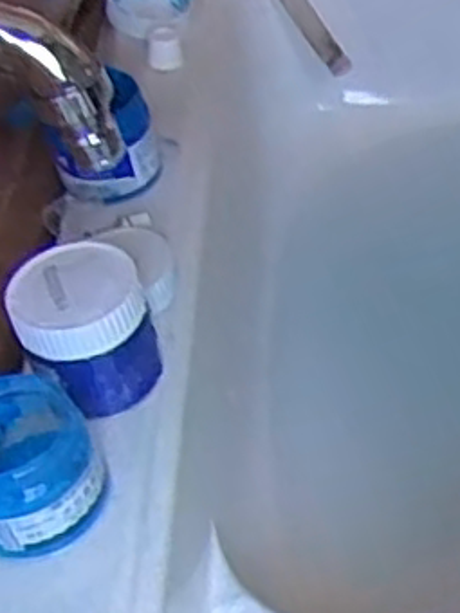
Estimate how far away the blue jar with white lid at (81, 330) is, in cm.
46.3
